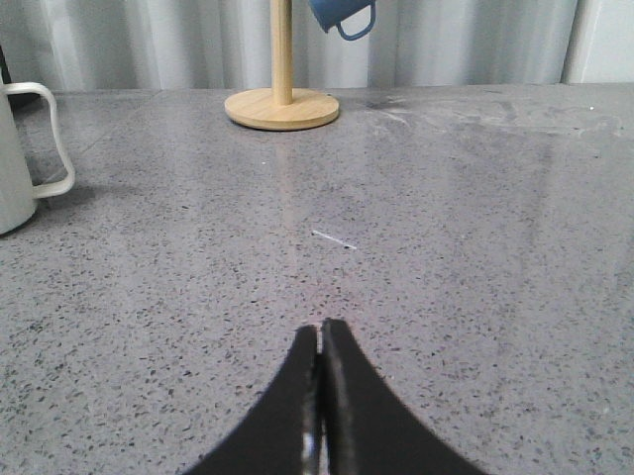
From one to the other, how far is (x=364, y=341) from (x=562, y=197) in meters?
0.21

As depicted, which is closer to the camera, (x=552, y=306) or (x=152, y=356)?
(x=152, y=356)

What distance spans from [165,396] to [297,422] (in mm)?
135

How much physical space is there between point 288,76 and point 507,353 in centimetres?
38.8

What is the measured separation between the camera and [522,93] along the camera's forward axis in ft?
2.04

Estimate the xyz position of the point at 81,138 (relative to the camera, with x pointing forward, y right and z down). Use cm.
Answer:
(47.9, -23.5, -8.7)

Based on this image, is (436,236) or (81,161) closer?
(436,236)

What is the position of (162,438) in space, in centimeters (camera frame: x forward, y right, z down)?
(17.4, -5.6, 7.6)

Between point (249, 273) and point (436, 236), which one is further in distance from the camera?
point (436, 236)

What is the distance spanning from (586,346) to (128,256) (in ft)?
0.79

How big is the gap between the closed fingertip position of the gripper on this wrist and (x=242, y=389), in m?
0.09

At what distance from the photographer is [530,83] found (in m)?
0.69

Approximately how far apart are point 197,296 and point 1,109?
6.62 inches

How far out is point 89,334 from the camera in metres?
0.22

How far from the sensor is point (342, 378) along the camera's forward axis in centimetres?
8.7

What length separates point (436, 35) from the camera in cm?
66.0

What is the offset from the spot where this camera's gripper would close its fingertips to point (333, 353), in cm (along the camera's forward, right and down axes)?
(-2.1, 0.2, -0.7)

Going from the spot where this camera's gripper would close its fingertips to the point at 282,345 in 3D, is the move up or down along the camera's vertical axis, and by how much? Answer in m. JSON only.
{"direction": "down", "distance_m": 0.021}

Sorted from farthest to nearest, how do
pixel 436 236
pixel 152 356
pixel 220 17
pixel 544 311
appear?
pixel 220 17
pixel 436 236
pixel 544 311
pixel 152 356

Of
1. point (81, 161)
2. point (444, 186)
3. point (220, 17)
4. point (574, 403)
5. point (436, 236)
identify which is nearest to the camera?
point (574, 403)

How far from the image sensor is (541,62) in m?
0.68

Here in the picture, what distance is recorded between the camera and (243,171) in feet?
1.30

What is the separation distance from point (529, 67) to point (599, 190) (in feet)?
1.28

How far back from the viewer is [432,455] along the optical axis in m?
0.06

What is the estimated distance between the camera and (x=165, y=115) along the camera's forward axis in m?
0.55

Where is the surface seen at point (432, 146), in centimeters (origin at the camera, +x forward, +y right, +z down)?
(44.5, 10.2, -7.4)

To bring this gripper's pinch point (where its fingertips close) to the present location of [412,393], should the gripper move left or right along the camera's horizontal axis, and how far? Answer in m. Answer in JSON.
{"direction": "right", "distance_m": 0.035}
